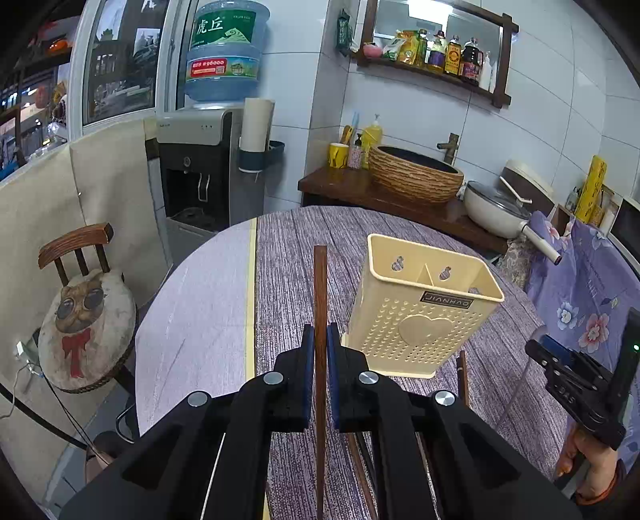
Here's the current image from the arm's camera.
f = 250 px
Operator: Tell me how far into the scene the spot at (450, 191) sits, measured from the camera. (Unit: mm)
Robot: roughly 749 mm
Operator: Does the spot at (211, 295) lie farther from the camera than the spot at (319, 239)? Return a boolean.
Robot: false
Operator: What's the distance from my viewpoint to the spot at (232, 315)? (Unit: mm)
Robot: roughly 325 mm
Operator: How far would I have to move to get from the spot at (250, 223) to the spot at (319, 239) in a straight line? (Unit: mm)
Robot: roughly 162 mm
